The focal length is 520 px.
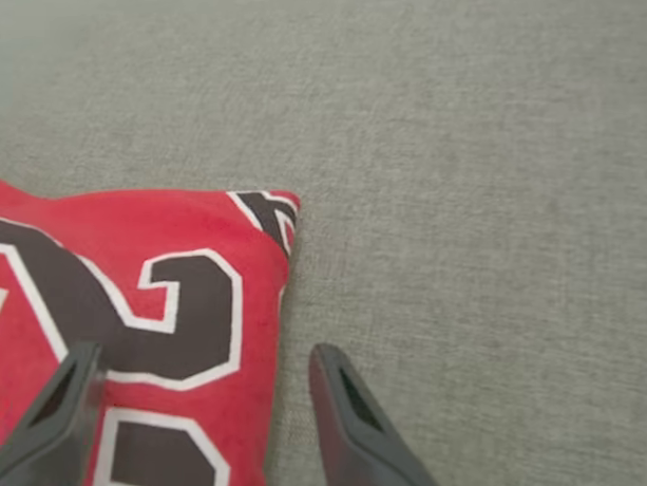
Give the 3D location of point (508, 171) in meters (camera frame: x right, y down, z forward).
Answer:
(0.054, -0.020, 0.176)

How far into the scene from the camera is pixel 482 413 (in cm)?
13.1

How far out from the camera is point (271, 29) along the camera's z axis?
0.886ft

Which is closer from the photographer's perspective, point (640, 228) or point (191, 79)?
point (640, 228)

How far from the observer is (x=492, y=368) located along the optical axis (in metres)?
0.138

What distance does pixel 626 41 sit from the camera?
0.207 metres

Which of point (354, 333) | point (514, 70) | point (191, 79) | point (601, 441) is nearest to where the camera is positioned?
point (601, 441)

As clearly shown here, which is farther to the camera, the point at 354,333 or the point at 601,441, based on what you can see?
the point at 354,333

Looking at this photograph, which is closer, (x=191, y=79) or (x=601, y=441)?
(x=601, y=441)

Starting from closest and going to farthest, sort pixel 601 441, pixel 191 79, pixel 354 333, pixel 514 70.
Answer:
1. pixel 601 441
2. pixel 354 333
3. pixel 514 70
4. pixel 191 79

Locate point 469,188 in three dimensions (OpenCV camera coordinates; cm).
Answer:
(4.3, -1.6, 17.5)

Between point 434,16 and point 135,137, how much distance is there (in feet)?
0.440

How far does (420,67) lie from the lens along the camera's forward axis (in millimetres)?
221

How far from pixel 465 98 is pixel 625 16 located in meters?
0.065

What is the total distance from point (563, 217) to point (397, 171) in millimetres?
50

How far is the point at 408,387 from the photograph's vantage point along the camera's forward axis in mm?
138

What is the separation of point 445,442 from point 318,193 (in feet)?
0.303

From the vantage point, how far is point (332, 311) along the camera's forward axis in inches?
6.10

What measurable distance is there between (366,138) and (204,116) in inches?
2.95

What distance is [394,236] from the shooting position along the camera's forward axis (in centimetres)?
16.8

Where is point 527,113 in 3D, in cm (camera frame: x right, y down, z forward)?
(6.3, -4.0, 19.2)

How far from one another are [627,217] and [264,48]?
0.557 feet

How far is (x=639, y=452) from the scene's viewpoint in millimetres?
121
